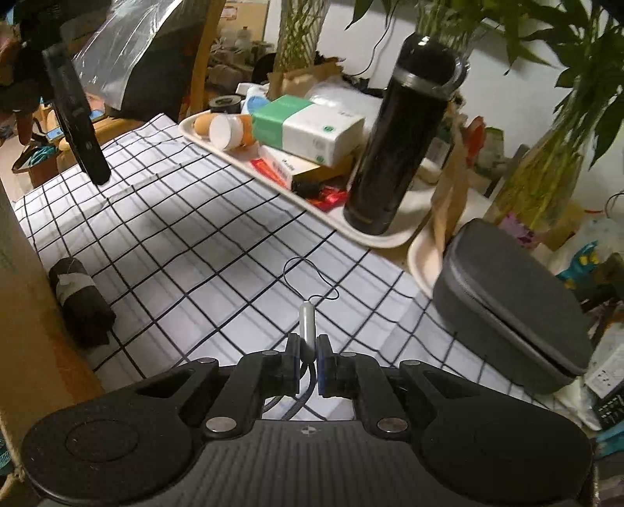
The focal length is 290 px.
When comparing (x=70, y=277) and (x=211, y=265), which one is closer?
(x=70, y=277)

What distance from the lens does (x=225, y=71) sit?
0.767m

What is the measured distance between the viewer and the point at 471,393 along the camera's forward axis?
6.7cm

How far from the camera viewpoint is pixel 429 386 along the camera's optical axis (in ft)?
0.237

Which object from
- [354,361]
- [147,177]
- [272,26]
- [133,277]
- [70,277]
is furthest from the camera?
[272,26]

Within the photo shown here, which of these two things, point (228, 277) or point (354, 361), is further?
point (228, 277)

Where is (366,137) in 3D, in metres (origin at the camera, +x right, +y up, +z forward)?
(0.082, 0.190, 0.380)

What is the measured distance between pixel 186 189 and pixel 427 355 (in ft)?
1.158

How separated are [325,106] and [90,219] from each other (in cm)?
35.7

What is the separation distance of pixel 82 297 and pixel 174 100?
623 mm

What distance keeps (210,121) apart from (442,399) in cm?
48.2

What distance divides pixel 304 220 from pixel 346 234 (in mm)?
55

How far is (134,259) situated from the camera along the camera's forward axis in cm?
27.9

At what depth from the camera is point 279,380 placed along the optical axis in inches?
3.73

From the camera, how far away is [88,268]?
259 millimetres

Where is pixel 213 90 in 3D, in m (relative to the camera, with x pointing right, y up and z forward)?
(-0.312, 0.587, 0.784)

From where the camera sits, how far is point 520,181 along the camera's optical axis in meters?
0.331

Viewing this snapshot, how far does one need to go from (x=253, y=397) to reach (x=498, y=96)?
0.958 m

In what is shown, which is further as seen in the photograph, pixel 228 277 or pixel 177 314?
pixel 228 277

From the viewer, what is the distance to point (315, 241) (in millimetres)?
340

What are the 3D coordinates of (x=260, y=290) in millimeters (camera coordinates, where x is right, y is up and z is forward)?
(-48, -19, 286)

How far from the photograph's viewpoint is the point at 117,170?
0.364 m

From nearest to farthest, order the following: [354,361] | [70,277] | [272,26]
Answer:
[354,361] < [70,277] < [272,26]
